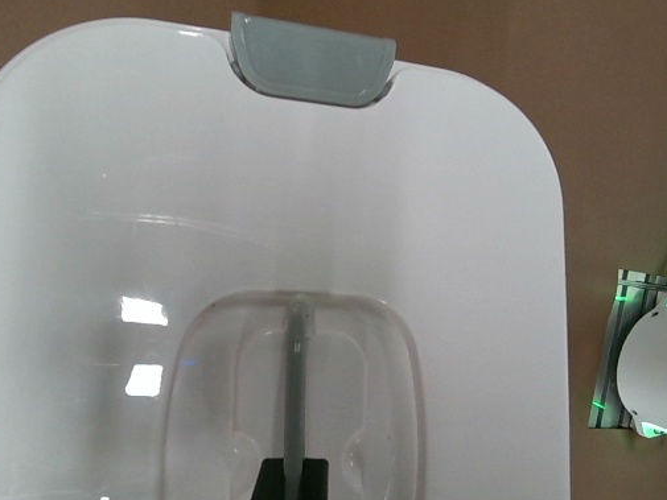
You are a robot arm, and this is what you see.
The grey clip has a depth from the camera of 6.9 in.
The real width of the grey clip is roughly 0.9 in.
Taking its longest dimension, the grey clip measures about 2.1 in.
